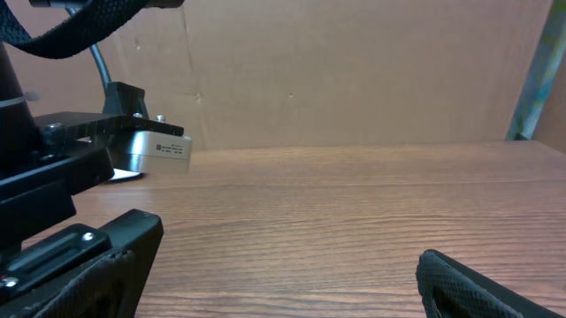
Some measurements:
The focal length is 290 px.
1. Kindly provide the distance between pixel [304, 303] and pixel [164, 215]. Answer in inches. Tell me briefly.
Roughly 10.0 inches in a straight line.
2. What is the true 3D distance from pixel [122, 178] to pixel [75, 182]? Answer in inches. Answer in a sentence.
I'd say 19.3 inches.
3. Assess if pixel [164, 215] is at a larger distance from the camera than pixel [296, 138]. Return a boolean.
False
4. Taking 20 inches as the threshold, is pixel [304, 303] beyond it from the camera? Return a boolean.
False
